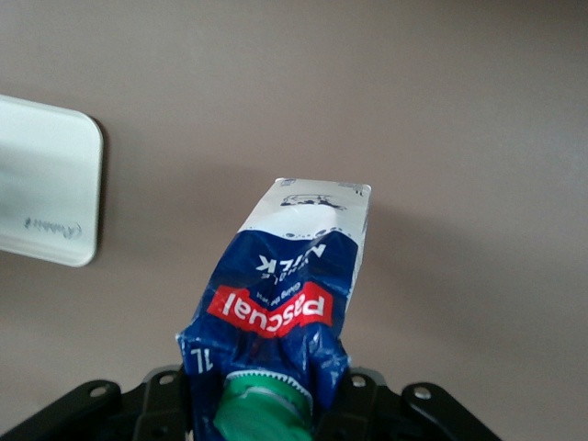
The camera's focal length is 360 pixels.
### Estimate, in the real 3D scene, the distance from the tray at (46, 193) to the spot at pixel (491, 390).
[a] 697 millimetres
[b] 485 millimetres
a

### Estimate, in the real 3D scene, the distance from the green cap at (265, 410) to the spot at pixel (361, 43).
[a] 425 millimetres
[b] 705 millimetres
a

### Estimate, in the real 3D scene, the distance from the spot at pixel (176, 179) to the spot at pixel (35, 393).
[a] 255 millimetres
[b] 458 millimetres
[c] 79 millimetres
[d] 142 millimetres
b

